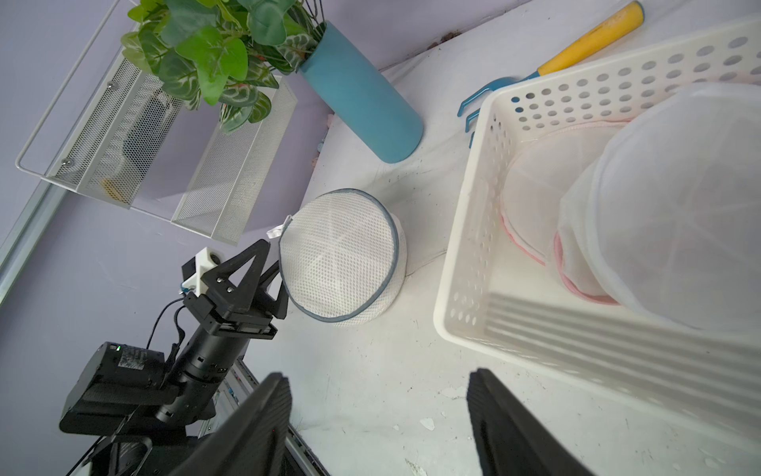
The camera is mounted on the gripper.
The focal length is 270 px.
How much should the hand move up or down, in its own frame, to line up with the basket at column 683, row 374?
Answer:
Down: 0.089 m.
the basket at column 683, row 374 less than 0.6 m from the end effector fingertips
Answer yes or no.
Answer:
Yes.
